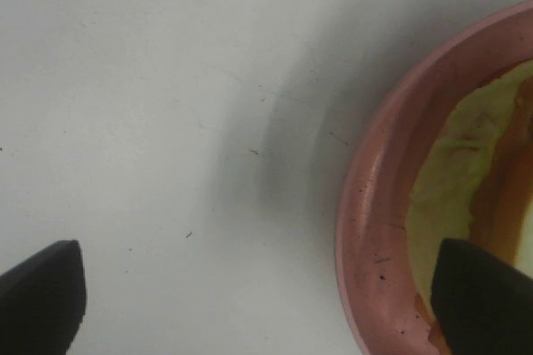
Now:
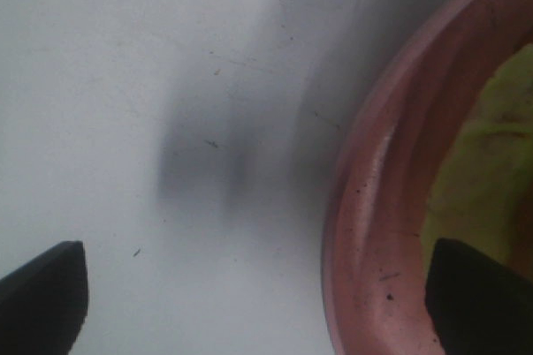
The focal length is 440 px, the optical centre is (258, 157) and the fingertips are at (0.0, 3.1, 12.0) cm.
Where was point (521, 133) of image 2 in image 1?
[474, 148]
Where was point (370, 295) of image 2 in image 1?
[368, 274]
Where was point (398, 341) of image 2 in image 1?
[388, 315]
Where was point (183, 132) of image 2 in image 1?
[234, 141]
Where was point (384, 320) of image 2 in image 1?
[378, 296]
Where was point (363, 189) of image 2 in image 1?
[364, 189]
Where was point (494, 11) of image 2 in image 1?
[456, 67]
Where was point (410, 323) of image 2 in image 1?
[398, 301]
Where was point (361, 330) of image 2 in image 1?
[362, 302]
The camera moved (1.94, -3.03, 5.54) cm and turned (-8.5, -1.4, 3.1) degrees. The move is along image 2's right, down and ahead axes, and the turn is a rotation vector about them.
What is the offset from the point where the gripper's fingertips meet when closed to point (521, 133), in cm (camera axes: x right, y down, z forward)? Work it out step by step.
Match in image 1: (474, 148)
Lens distortion: small
Corrected for the turn = (474, 148) rotated by (8.5, 1.4, -3.1) degrees = (489, 69)
Shift in y = 69 − 133 = -64 px
Pixels from centre = 69 − 157 = -88 px
Depth = (focal length × move down − pixels from centre × move ahead) ÷ shift = (440 × (-3.03) − (-88) × 5.54) ÷ (-64) = (-1333.2 − (-487.52)) ÷ (-64) = -845.68 ÷ (-64) = 13.2 cm
Right of the camera = (x − centre x) × depth ÷ focal length = (521 − 258) × 13.2 ÷ 440 = 7.9 cm
Down from the camera = (y − centre y) × depth ÷ focal length = (133 − 157) × 13.2 ÷ 440 = -0.7 cm
From the fingertips = (right, down, depth) − fingertips = (7.9, -0.7, 13.2) − (0.0, 3.1, 12.0) = (7.9, -3.8, 1.2) cm
Would the fingertips close on that exact spot? no
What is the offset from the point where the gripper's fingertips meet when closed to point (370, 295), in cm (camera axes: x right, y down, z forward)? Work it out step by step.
Match in image 1: (368, 274)
Lens distortion: small
Corrected for the turn = (368, 274) rotated by (8.5, 1.4, -3.1) degrees = (381, 201)
Shift in y = 201 − 295 = -94 px
Pixels from centre = 201 − 157 = 44 px
Depth = (focal length × move down − pixels from centre × move ahead) ÷ shift = (440 × (-3.03) − 44 × 5.54) ÷ (-94) = (-1333.2 − 243.76) ÷ (-94) = -1576.96 ÷ (-94) = 16.8 cm
Right of the camera = (x − centre x) × depth ÷ focal length = (370 − 258) × 16.8 ÷ 440 = 4.3 cm
Down from the camera = (y − centre y) × depth ÷ focal length = (295 − 157) × 16.8 ÷ 440 = 5.3 cm
From the fingertips = (right, down, depth) − fingertips = (4.3, 5.3, 16.8) − (0.0, 3.1, 12.0) = (4.3, 2.2, 4.8) cm
Would the fingertips close on that exact spot? no
